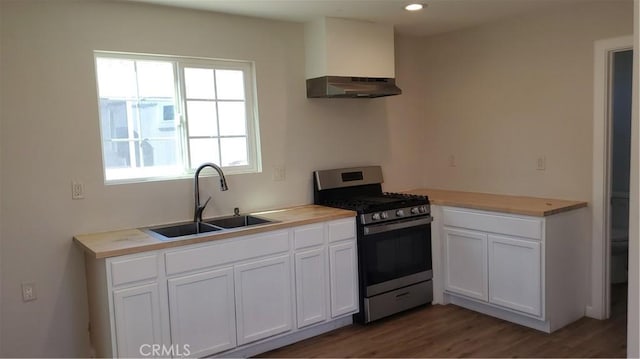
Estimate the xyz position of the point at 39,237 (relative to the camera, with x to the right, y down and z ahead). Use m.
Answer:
(-1.62, 0.34, 2.87)

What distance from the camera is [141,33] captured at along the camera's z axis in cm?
315

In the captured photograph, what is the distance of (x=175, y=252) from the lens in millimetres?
2777

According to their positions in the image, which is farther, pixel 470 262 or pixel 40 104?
pixel 470 262

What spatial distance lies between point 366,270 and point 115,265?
1.71 meters

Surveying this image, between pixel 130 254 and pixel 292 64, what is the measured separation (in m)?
1.92

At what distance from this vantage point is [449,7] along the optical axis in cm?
353

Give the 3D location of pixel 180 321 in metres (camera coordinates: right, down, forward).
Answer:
(-0.79, 0.81, 2.82)

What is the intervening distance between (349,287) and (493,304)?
1070 mm

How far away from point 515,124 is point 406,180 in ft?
3.56

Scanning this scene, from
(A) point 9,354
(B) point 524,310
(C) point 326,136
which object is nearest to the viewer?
(A) point 9,354

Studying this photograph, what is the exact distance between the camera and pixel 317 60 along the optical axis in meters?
3.75

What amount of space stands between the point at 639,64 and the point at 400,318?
2.42 m

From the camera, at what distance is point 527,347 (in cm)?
317

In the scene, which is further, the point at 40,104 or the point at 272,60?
the point at 272,60

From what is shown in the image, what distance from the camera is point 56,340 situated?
9.70 feet

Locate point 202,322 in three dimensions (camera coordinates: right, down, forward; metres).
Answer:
(-0.68, 0.83, 2.89)

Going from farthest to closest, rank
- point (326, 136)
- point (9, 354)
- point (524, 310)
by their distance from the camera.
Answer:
point (326, 136), point (524, 310), point (9, 354)

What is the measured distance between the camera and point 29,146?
2822mm

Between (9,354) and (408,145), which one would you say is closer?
(9,354)

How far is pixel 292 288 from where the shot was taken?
324 centimetres

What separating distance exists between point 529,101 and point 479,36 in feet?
2.37

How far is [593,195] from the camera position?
11.6 ft
